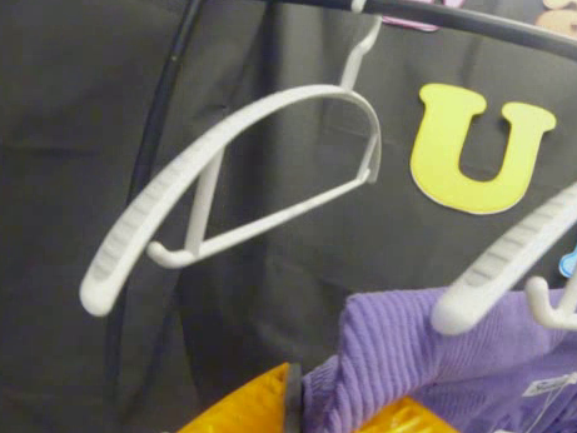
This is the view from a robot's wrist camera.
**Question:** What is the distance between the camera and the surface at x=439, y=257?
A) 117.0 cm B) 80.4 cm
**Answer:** B)

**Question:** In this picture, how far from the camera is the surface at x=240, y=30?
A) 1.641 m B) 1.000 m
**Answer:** B)

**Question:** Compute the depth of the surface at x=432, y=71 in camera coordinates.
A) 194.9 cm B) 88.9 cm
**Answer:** B)

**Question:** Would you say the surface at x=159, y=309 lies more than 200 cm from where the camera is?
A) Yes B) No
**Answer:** B)

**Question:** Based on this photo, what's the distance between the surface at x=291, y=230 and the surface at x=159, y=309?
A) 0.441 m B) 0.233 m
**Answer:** A)

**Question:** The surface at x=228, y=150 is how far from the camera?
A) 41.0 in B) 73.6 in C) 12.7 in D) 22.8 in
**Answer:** A)

